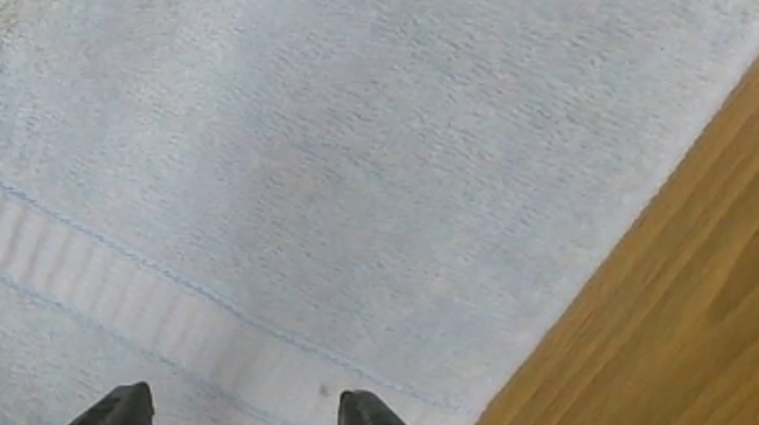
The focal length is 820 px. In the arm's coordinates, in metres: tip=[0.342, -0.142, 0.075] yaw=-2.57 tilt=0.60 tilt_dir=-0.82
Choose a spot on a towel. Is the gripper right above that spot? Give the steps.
Towel: at (295, 98)
Where the gripper would land: (280, 311)
Gap right in the image ≈ 0.004 m
Gap up in the image ≈ 0.051 m
Image right, in the arm's axes = (cos(yaw), sin(yaw)) = (cos(-2.57), sin(-2.57)) = (-0.841, -0.541)
Image up, in the arm's axes = (-sin(yaw), cos(yaw)) = (0.541, -0.841)
Move = gap right × image right + gap up × image up = 0.004 × (-0.841, -0.541) + 0.051 × (0.541, -0.841) = (0.024, -0.045) m
Goal = tip + move = (0.342, -0.142) + (0.024, -0.045) = (0.366, -0.187) m
Distance to move = √(0.024² + (-0.045)²) = 0.051 m
Lined up (within 0.02 m)? 0.051 ≥ 0.02, so no
